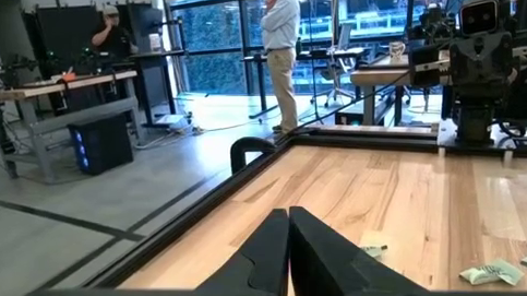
**Question:** Is the pale green packet @ (498, 271) rightward of where the gripper currently is?
**Answer:** Yep

**Question:** How far must you still advance to be level with the pale green packet @ (498, 271)?
**Answer:** 201 mm

**Question:** Determine, in the wrist camera frame, whether the TCP must shift up or down to point straight at the pale green packet @ (498, 271).
**Answer:** Down

